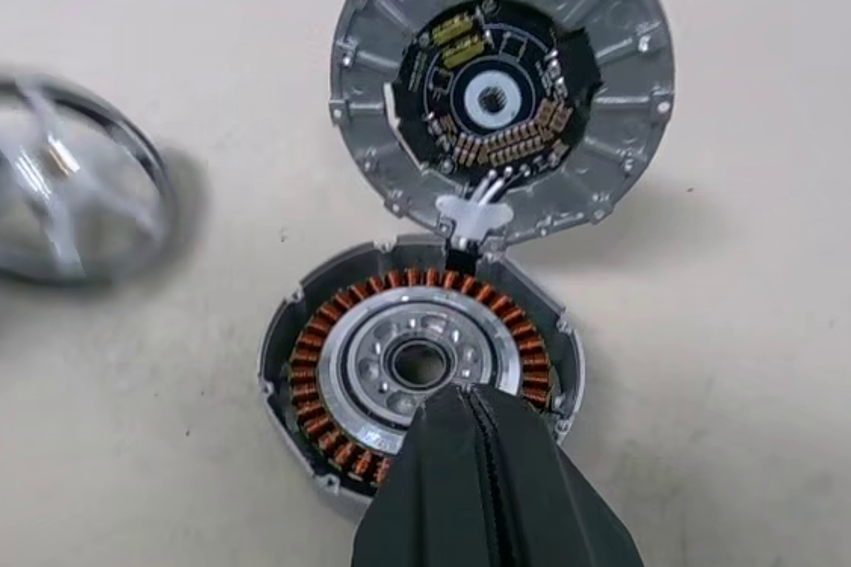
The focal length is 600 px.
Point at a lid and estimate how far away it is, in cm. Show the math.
Position in the image: (501, 118)
Edges: (331, 113), (671, 113)
Span in the image = 671 - 331 = 340 px
Physical span ≈ 9.6 cm
Distance = focal length · physical span / span in the image = 600 · 9.6 / 340 = 16.9 cm
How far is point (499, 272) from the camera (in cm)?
19.3
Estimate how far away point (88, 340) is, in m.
0.199
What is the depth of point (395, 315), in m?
0.188
